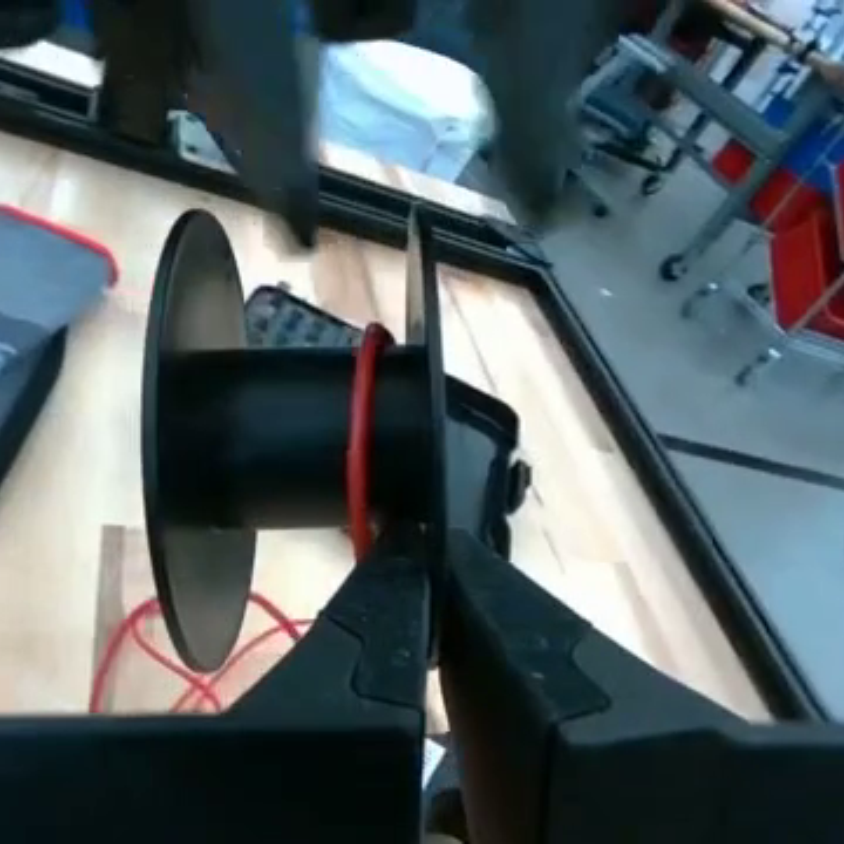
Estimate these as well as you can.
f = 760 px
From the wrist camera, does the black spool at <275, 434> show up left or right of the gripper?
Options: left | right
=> left
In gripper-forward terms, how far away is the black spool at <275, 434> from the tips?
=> 0.8 inches
